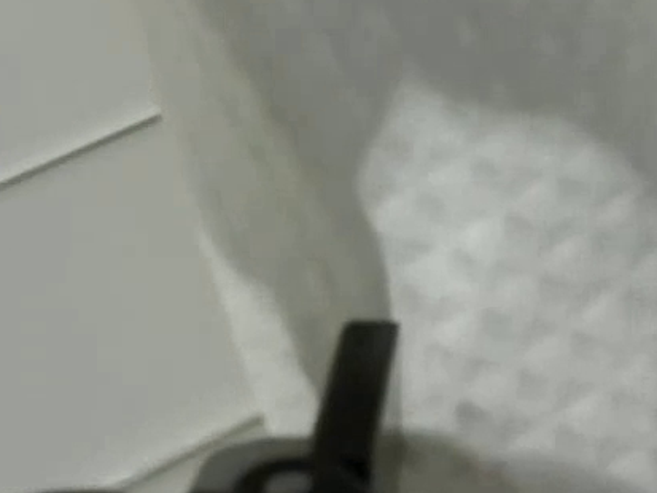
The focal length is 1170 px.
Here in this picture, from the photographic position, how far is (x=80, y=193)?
0.871 ft

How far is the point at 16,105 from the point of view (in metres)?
0.280

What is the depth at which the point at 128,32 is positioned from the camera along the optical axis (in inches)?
11.15

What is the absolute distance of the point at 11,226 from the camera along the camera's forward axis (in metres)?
0.266

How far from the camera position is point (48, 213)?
0.265 m

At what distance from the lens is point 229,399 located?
0.237m

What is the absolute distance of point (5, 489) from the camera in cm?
24.0

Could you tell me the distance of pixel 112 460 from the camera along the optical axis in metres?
0.238

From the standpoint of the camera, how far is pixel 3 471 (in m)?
0.242
